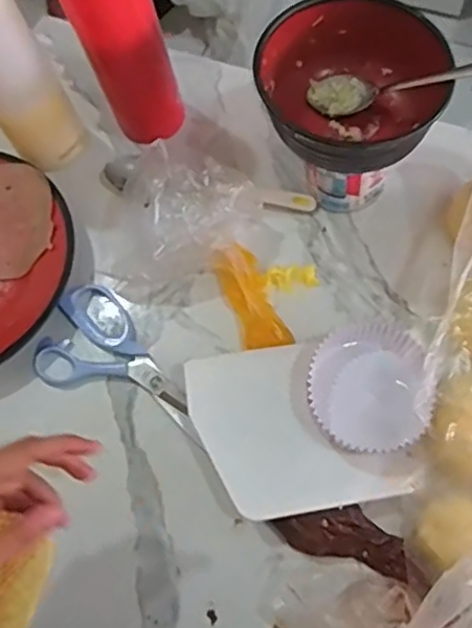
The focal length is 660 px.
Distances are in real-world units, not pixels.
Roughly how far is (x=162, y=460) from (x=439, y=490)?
0.689 ft

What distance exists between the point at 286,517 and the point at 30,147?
1.261ft

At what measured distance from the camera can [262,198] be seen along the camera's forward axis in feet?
1.89

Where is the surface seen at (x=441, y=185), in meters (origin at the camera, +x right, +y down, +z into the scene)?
(0.183, -0.115, 0.568)

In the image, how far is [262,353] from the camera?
0.53 m

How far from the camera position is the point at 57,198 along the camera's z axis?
0.60 meters

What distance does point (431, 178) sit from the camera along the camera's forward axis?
0.58 meters

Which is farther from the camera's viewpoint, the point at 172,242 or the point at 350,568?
the point at 172,242

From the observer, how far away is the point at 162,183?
51.8cm

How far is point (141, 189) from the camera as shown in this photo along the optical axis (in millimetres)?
523

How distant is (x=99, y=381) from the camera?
0.56 meters

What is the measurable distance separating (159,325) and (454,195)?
275 millimetres

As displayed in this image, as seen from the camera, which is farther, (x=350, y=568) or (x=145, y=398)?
(x=145, y=398)

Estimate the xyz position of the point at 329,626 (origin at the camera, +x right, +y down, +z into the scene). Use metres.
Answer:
(0.062, 0.202, 0.441)

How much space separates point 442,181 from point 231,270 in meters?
0.20

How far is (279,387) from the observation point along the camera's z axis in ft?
1.72

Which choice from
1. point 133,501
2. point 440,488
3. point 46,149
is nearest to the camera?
point 440,488

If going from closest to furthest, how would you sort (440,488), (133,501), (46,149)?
1. (440,488)
2. (133,501)
3. (46,149)

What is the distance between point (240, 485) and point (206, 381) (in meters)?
0.08

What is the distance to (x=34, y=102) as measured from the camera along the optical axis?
1.835 feet

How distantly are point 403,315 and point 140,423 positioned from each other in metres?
0.23

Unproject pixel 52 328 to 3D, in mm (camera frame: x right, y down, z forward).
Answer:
(-151, 11, 581)
